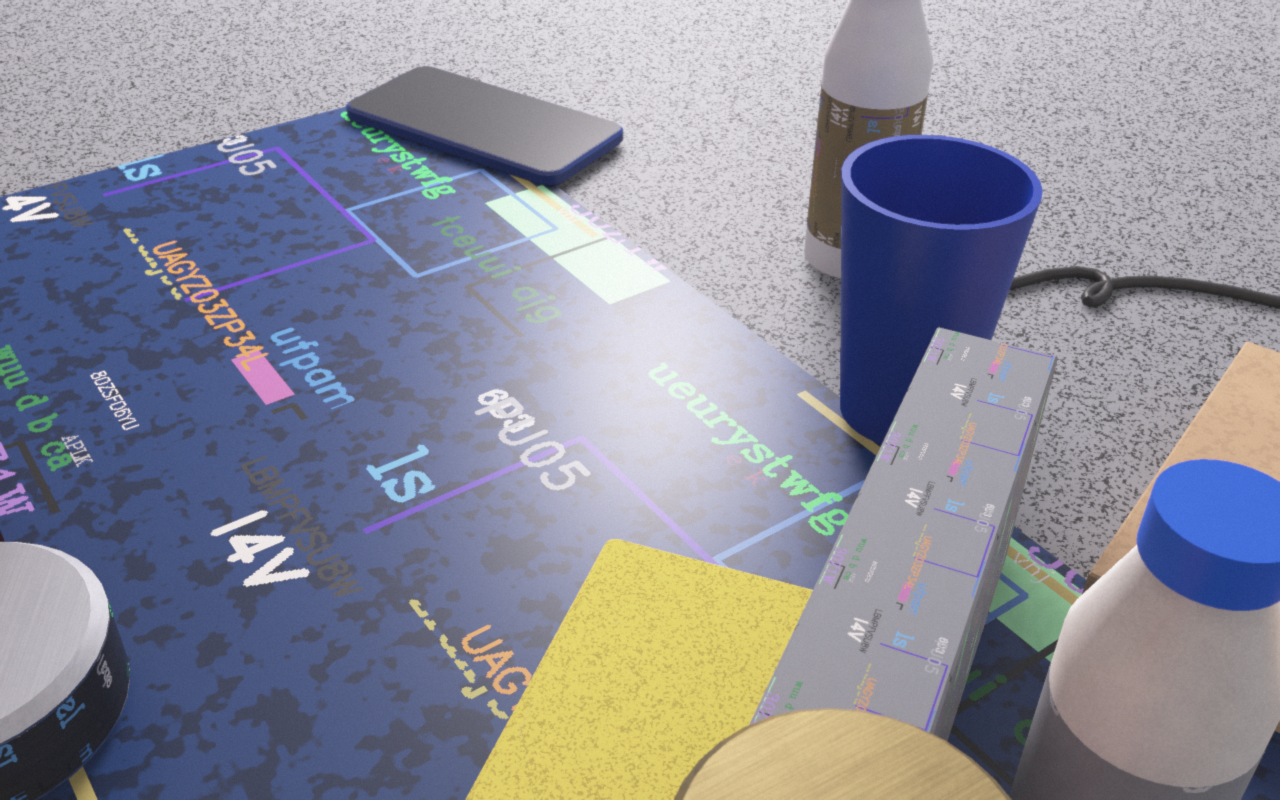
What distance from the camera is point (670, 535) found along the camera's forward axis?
1.472 feet

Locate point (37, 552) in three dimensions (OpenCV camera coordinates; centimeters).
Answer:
(-18.2, 4.6, 38.9)

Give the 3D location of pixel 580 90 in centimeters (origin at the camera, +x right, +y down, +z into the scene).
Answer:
(-3.4, -17.9, 74.4)

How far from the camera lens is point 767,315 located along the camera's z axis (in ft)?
1.85

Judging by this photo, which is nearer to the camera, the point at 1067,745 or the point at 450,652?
the point at 1067,745

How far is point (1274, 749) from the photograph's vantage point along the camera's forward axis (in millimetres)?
380

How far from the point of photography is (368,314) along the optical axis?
554 mm

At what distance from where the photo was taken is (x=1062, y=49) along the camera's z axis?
2.627ft

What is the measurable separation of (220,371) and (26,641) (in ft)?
0.58

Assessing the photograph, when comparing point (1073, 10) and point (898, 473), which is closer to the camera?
point (898, 473)

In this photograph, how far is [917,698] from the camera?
11.19 inches

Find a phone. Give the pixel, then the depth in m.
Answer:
(487, 124), 0.682 m

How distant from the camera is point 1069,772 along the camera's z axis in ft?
0.94

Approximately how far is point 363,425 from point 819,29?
1.523 feet

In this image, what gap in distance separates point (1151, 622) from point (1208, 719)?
0.02m

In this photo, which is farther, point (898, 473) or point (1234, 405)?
point (1234, 405)

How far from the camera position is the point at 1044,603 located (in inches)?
16.76

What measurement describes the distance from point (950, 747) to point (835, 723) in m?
0.02
